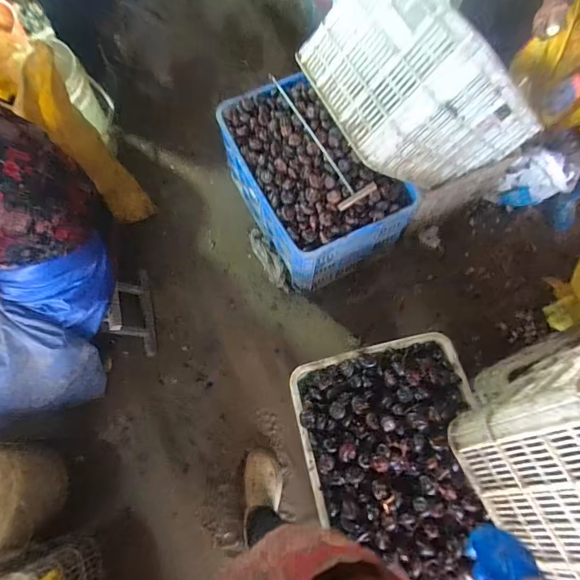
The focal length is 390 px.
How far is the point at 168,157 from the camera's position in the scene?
5.240ft

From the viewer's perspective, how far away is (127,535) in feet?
3.905

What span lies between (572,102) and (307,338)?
1.126m

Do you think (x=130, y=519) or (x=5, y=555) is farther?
(x=130, y=519)

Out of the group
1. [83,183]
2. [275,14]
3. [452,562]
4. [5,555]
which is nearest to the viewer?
[452,562]

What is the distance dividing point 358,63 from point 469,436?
875 mm

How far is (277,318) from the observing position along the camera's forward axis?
1.354 meters

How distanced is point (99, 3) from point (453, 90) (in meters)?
1.643

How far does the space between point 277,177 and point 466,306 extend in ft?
2.629

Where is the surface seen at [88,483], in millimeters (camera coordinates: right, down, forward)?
(-619, 595, 1199)

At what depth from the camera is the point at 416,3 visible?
816 millimetres

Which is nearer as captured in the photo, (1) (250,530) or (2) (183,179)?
(1) (250,530)

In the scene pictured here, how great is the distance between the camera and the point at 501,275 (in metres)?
1.409

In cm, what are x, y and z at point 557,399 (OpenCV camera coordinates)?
(44.9, 18.3, 65.5)

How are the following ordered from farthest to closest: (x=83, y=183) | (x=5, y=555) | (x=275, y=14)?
(x=275, y=14)
(x=5, y=555)
(x=83, y=183)

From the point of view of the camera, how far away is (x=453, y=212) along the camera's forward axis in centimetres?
148.6

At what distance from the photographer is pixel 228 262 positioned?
1.459 m

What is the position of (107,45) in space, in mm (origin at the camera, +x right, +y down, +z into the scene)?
(-828, -1109, 1769)

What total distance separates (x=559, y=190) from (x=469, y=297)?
479 mm

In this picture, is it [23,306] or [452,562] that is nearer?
[452,562]

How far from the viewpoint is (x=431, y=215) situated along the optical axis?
1386 mm

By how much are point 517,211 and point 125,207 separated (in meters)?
1.445

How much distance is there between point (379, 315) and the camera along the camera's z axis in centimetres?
140.5
